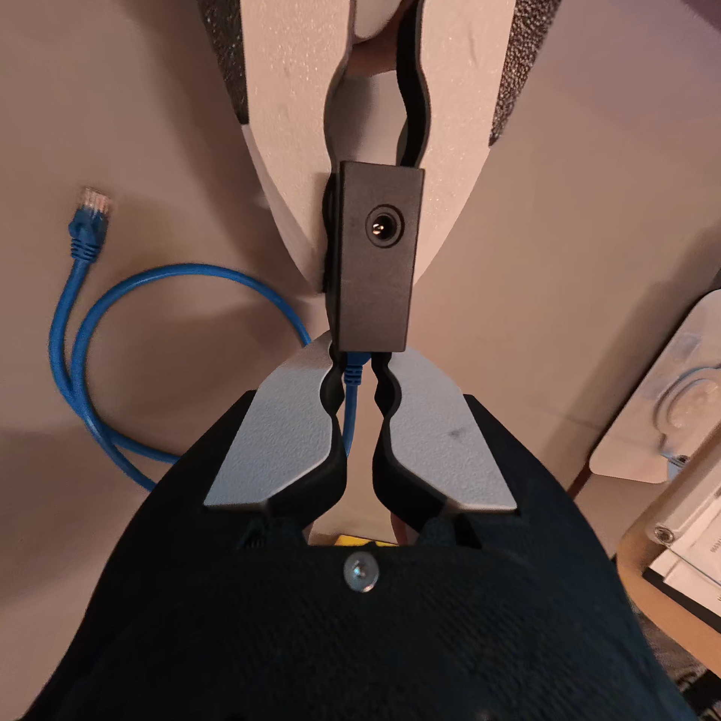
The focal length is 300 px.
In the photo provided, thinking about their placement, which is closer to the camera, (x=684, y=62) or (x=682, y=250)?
(x=684, y=62)

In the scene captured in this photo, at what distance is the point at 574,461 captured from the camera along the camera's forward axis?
348 mm

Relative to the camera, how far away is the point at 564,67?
19.2cm

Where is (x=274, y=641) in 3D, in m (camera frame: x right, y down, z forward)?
(-0.012, 0.040, 0.043)

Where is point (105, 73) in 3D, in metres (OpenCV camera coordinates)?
(-0.125, -0.141, 0.149)

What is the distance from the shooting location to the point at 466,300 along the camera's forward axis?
0.240 meters

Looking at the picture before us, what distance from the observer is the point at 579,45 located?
0.621 feet

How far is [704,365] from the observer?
32.6cm

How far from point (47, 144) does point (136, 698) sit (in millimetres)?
231

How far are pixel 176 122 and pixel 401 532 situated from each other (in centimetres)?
36.4

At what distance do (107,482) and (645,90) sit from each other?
18.84 inches

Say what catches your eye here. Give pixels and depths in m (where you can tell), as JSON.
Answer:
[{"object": "switch", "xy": [374, 273], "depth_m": 0.090}, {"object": "blue ethernet cord", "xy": [175, 273]}]

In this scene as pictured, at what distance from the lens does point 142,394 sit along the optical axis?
21.1 cm

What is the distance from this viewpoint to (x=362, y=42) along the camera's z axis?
0.119 meters

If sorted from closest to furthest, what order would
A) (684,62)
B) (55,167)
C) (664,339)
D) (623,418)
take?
(55,167) → (684,62) → (664,339) → (623,418)

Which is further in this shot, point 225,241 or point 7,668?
point 7,668

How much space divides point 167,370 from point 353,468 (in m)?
0.172

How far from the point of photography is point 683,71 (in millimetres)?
209
